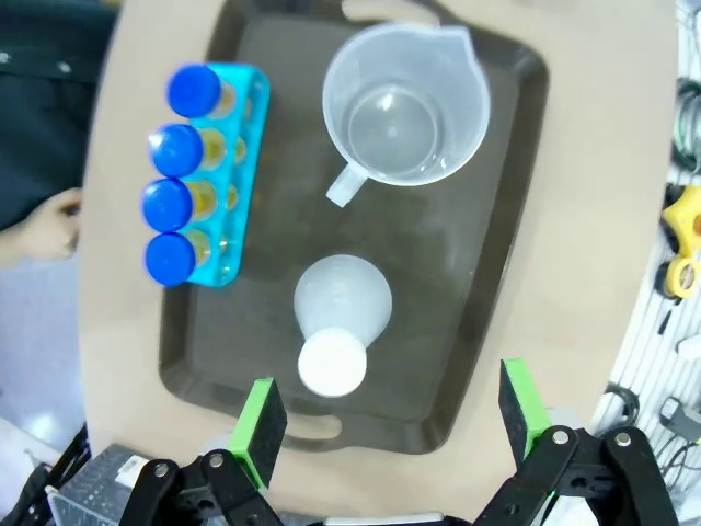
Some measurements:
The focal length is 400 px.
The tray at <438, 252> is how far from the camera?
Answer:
13.4 inches
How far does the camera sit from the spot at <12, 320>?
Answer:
53.7 inches
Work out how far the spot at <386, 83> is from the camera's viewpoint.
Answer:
12.2 inches
